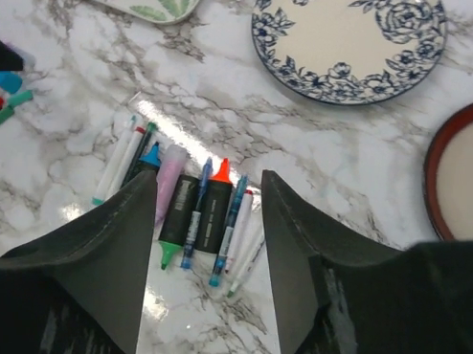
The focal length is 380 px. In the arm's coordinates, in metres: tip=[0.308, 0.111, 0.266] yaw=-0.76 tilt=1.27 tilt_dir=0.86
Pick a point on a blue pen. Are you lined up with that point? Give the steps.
Blue pen: at (219, 262)
Going straight down, the gripper lands at: (256, 245)
Gap right in the picture ≈ -0.036 m
Gap up in the picture ≈ -0.017 m
Picture right, in the arm's axes = (cos(yaw), sin(yaw)) = (cos(-0.76), sin(-0.76)) = (0.725, -0.689)
Picture up, in the arm's axes = (-sin(yaw), cos(yaw)) = (0.689, 0.725)
Move = gap right × picture right + gap up × picture up = -0.036 × (0.725, -0.689) + (-0.017) × (0.689, 0.725) = (-0.038, 0.012) m
New position = tip + move = (0.308, 0.111) + (-0.038, 0.012) = (0.270, 0.123) m
Distance to move = √((-0.038)² + 0.012²) = 0.040 m
Lined up (within 0.02 m)? 0.040 ≥ 0.02, so no
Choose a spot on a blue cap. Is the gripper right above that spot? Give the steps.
Blue cap: at (151, 157)
Going straight down, the gripper lands at: (256, 245)
Gap right in the picture ≈ -0.111 m
Gap up in the picture ≈ 0.095 m
Picture right, in the arm's axes = (cos(yaw), sin(yaw)) = (cos(-0.76), sin(-0.76)) = (0.725, -0.689)
Picture up, in the arm's axes = (-sin(yaw), cos(yaw)) = (0.689, 0.725)
Move = gap right × picture right + gap up × picture up = -0.111 × (0.725, -0.689) + 0.095 × (0.689, 0.725) = (-0.015, 0.145) m
New position = tip + move = (0.308, 0.111) + (-0.015, 0.145) = (0.293, 0.256) m
Distance to move = √((-0.015)² + 0.145²) = 0.146 m
Lined up (within 0.02 m)? 0.146 ≥ 0.02, so no
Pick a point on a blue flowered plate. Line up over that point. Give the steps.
Blue flowered plate: at (349, 23)
Going straight down, the gripper lands at: (256, 245)
Gap right in the picture ≈ 0.122 m
Gap up in the picture ≈ 0.250 m
Picture right, in the arm's axes = (cos(yaw), sin(yaw)) = (cos(-0.76), sin(-0.76)) = (0.725, -0.689)
Picture up, in the arm's axes = (-sin(yaw), cos(yaw)) = (0.689, 0.725)
Move = gap right × picture right + gap up × picture up = 0.122 × (0.725, -0.689) + 0.250 × (0.689, 0.725) = (0.261, 0.097) m
New position = tip + move = (0.308, 0.111) + (0.261, 0.097) = (0.569, 0.208) m
Distance to move = √(0.261² + 0.097²) = 0.278 m
Lined up to begin with (within 0.02 m)? 0.278 ≥ 0.02, so no
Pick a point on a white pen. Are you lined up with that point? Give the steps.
White pen: at (109, 173)
Going straight down, the gripper lands at: (256, 245)
Gap right in the picture ≈ -0.166 m
Gap up in the picture ≈ 0.083 m
Picture right, in the arm's axes = (cos(yaw), sin(yaw)) = (cos(-0.76), sin(-0.76)) = (0.725, -0.689)
Picture up, in the arm's axes = (-sin(yaw), cos(yaw)) = (0.689, 0.725)
Move = gap right × picture right + gap up × picture up = -0.166 × (0.725, -0.689) + 0.083 × (0.689, 0.725) = (-0.063, 0.175) m
New position = tip + move = (0.308, 0.111) + (-0.063, 0.175) = (0.245, 0.286) m
Distance to move = √((-0.063)² + 0.175²) = 0.186 m
Lined up (within 0.02 m)? 0.186 ≥ 0.02, so no
